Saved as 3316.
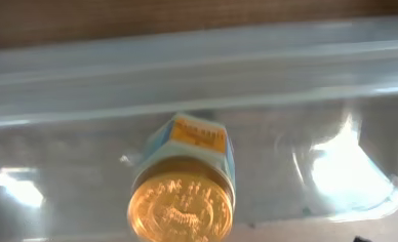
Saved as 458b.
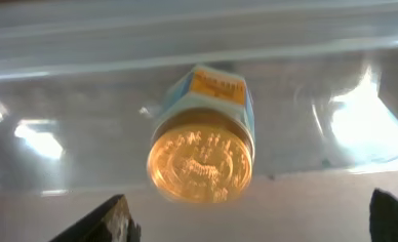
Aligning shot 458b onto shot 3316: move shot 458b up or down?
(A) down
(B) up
(A)

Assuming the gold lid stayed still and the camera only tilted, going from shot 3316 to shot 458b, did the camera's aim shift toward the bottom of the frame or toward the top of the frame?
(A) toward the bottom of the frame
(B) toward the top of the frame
(A)

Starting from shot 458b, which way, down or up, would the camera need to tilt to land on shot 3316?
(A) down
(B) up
(B)

